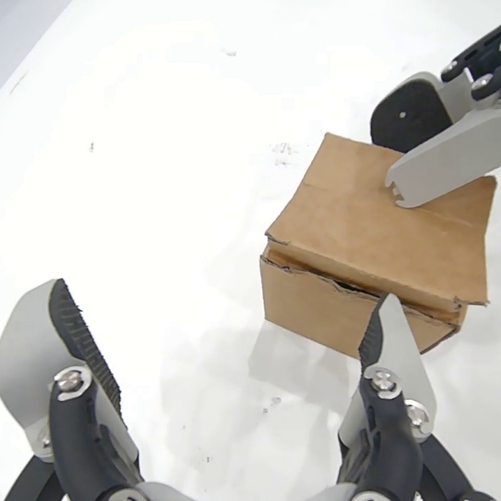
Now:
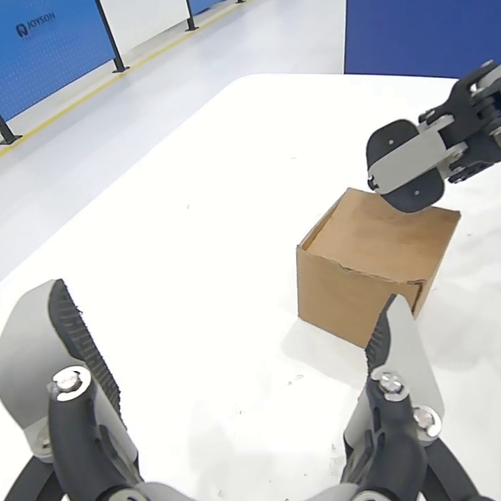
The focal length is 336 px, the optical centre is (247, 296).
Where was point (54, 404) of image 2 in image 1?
on the gripper
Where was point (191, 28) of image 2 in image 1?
out of view
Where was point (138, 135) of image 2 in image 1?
[30, 16]
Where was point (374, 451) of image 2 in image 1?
on the gripper
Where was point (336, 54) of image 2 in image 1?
out of view
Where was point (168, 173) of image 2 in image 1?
[57, 88]
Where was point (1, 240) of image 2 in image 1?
out of view
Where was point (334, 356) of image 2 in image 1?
[318, 363]
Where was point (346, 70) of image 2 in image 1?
out of view
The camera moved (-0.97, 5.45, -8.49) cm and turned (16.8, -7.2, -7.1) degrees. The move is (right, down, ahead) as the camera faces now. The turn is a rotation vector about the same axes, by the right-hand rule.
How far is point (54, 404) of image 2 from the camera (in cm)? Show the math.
Match in image 1: it moves with the camera, so can't triangulate
Estimated depth ≈ 7.2 cm
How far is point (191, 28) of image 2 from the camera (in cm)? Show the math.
Match in image 1: out of view, so can't triangulate
Estimated depth ≈ 374.5 cm
